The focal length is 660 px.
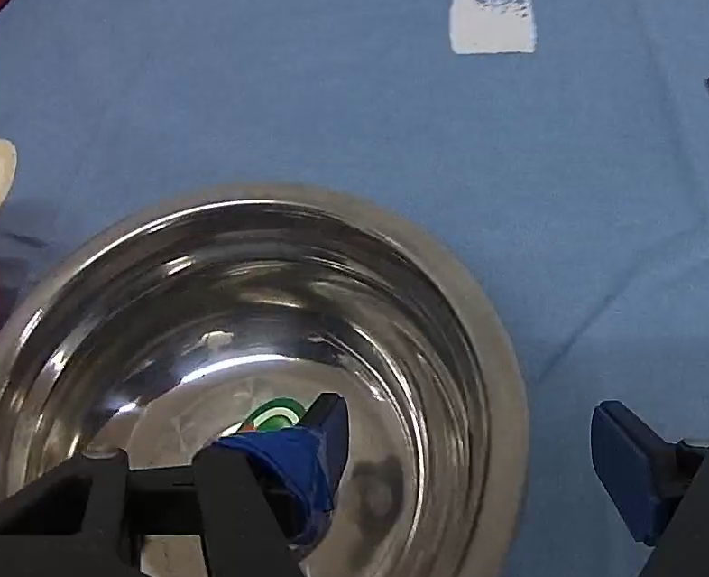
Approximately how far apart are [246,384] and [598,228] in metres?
0.124

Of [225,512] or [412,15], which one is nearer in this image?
[225,512]

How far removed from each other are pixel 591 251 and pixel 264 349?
0.355ft

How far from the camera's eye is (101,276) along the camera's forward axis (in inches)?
7.32

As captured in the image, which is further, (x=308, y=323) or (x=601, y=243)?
(x=601, y=243)

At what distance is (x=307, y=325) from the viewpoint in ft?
0.580

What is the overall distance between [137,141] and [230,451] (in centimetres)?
23.1

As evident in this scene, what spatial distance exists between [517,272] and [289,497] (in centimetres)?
13.2

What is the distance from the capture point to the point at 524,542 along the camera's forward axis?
0.525ft

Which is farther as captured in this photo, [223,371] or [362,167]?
[362,167]

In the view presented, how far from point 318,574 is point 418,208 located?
0.129m

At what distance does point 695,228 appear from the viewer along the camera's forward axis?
0.204 m

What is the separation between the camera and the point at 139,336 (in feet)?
0.610

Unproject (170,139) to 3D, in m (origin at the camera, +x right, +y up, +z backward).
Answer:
(-0.084, 0.065, -0.289)

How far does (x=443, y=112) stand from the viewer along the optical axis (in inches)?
10.37

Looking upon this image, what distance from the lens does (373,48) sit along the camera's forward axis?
0.300m

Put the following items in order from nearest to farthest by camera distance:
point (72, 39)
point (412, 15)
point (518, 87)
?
point (518, 87) < point (412, 15) < point (72, 39)

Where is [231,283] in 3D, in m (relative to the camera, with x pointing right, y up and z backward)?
(-0.034, 0.001, -0.184)

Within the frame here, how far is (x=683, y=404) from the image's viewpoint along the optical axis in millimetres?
171

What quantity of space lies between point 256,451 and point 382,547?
0.238 feet

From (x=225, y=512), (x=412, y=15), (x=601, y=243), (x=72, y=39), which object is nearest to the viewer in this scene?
(x=225, y=512)

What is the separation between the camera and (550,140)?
24.2 centimetres

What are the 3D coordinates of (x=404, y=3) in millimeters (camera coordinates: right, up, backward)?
(22, 145, -322)
